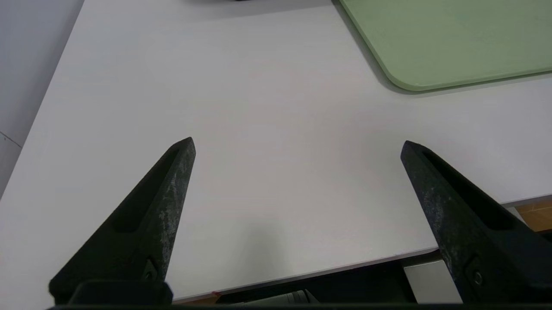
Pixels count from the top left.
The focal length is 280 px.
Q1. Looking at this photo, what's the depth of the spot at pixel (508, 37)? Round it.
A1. Approx. 0.38 meters

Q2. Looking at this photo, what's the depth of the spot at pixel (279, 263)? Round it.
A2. Approx. 0.23 meters

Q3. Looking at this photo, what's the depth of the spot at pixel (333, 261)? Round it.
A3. Approx. 0.22 meters

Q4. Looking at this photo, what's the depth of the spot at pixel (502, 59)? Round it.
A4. Approx. 0.36 meters

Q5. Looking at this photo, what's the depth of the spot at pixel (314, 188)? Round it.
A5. Approx. 0.26 meters

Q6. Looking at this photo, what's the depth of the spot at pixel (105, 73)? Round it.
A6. Approx. 0.37 meters

